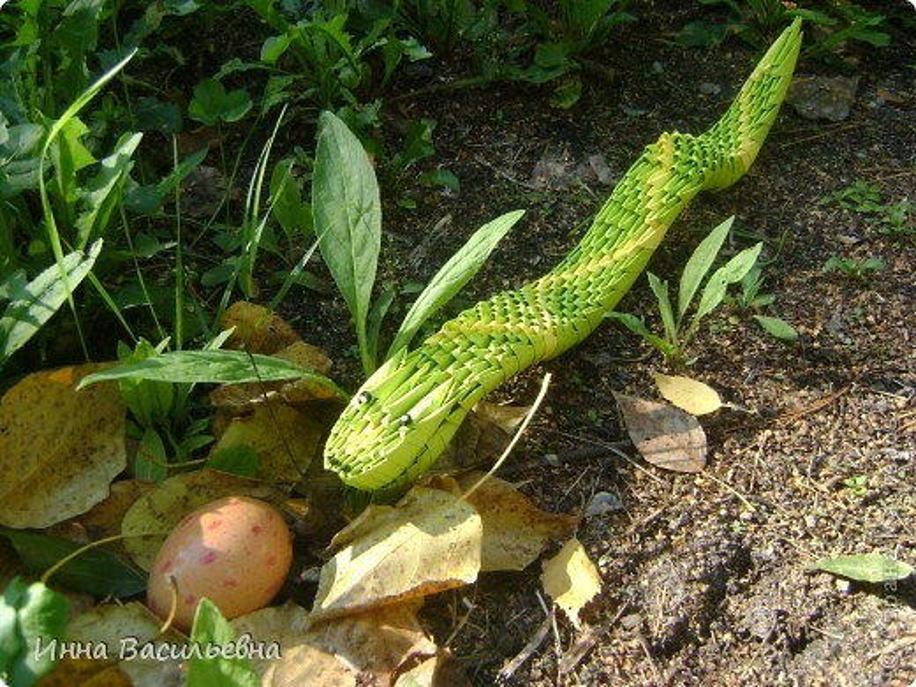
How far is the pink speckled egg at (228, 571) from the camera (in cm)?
48.3
